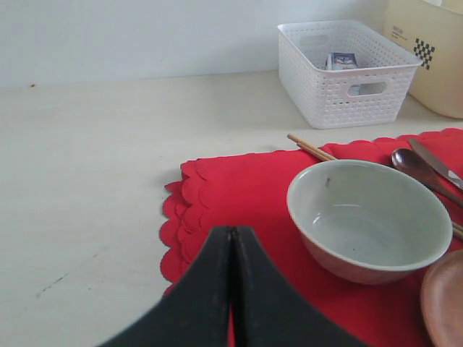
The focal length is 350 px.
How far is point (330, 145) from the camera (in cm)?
46.1
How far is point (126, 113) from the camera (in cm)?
55.1
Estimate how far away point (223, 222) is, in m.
0.352
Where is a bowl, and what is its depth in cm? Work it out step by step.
Position in the image: (370, 223)
Edge pixels: (306, 247), (426, 187)
Size in pixels = √((426 - 306)² + (247 - 187)²) = 134 px
Physical size ≈ 12.0 cm
Distance from the camera = focal length · physical size / size in pixels = 350 · 12.0 / 134 = 31.3 cm
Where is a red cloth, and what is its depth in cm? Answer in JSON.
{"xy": [240, 189], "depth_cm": 39.0}
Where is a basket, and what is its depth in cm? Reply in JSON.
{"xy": [319, 92], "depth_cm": 46.6}
